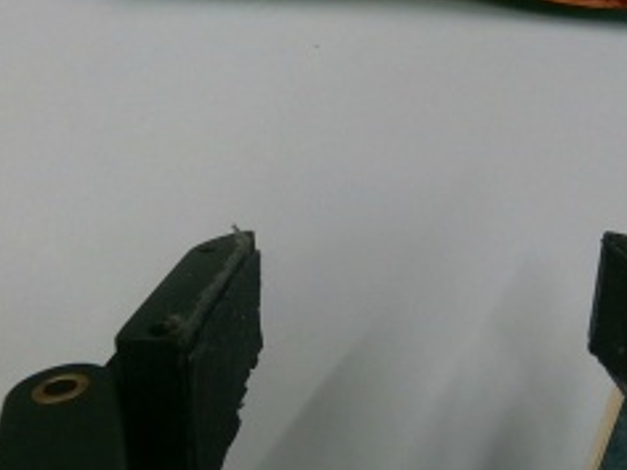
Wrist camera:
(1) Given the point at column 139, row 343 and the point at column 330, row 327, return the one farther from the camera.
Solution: point at column 330, row 327
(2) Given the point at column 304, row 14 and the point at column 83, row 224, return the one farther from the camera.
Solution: point at column 304, row 14
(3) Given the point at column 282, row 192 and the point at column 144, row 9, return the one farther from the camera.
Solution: point at column 144, row 9
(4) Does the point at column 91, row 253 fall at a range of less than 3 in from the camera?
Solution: No.
